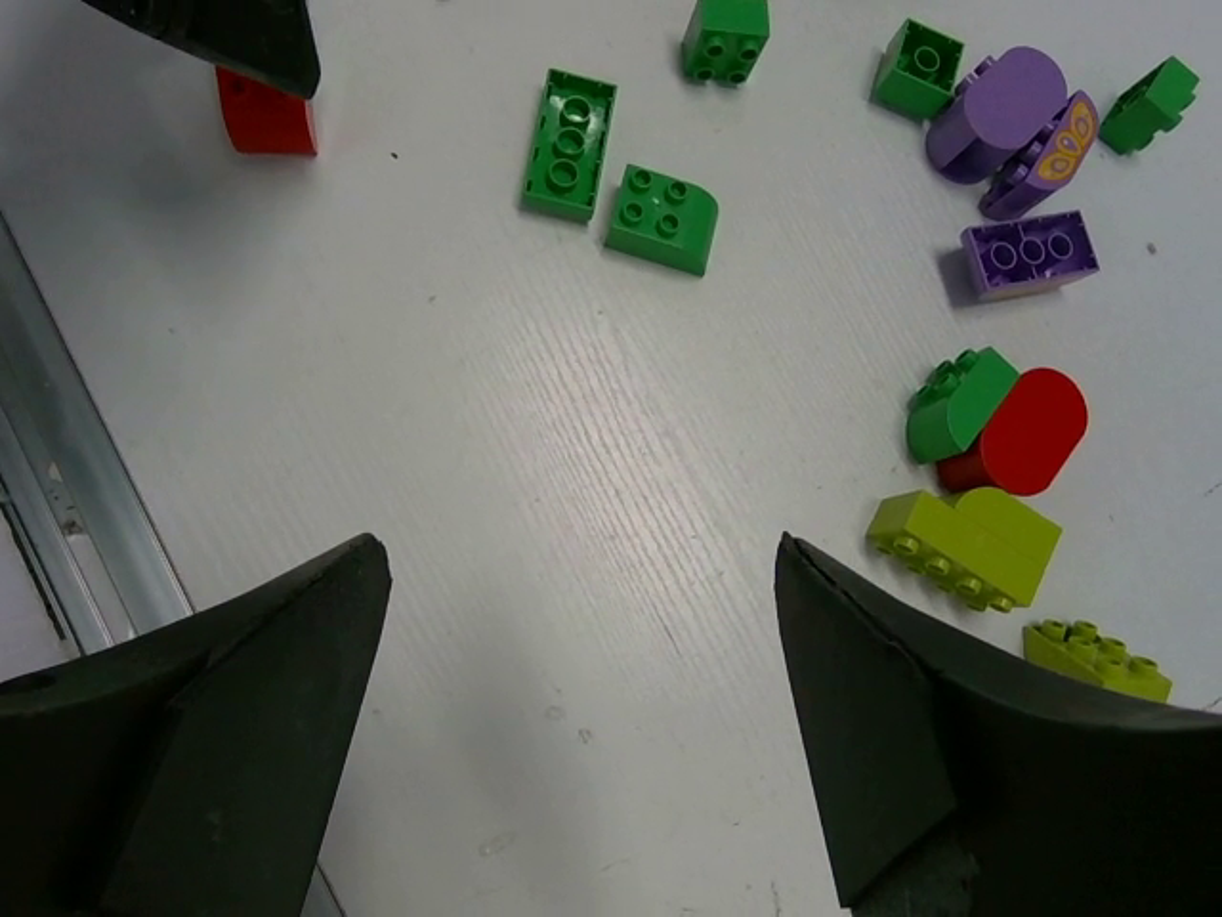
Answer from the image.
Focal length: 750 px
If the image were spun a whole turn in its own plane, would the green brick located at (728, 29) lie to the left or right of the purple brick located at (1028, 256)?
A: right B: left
B
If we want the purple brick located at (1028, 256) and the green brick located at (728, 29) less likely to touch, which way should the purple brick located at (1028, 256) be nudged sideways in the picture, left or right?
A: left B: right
B
